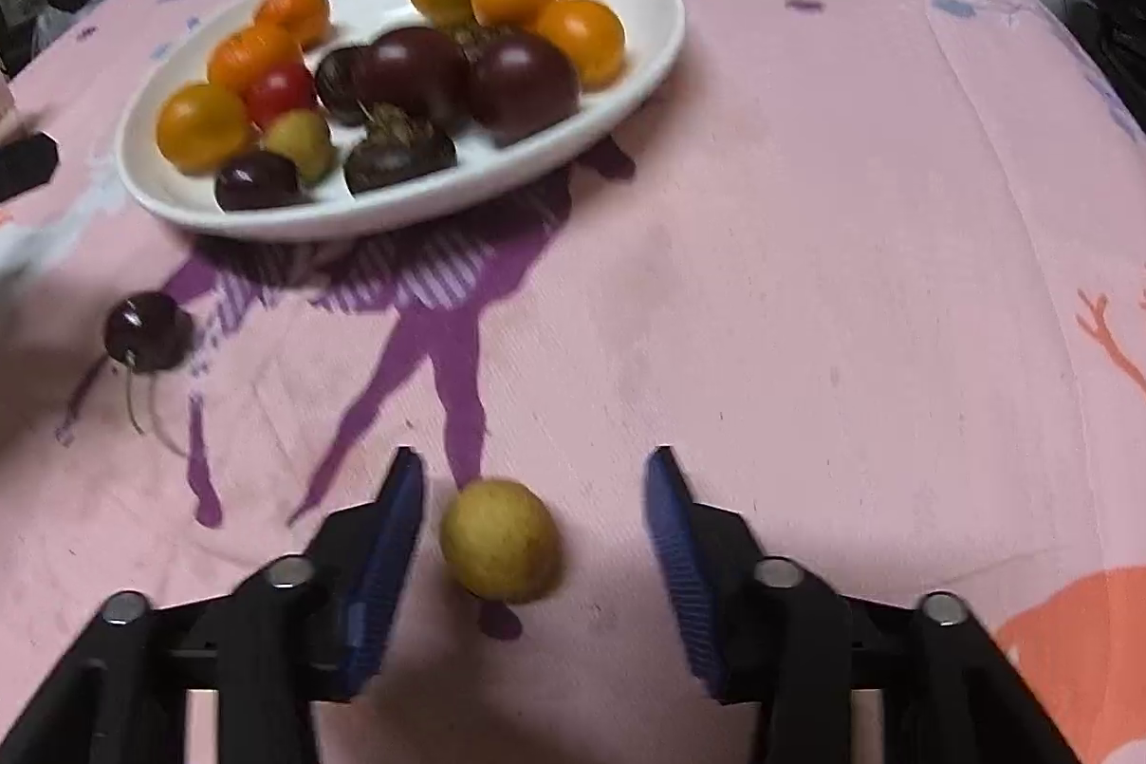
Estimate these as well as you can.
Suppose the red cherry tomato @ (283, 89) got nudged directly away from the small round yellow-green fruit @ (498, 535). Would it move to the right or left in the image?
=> left
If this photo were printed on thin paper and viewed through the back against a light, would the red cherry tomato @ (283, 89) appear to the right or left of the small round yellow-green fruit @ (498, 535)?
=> right
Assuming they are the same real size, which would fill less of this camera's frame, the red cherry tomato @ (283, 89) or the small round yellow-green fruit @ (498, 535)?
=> the red cherry tomato
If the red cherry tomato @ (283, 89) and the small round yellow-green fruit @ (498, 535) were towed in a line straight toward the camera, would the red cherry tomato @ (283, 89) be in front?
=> no
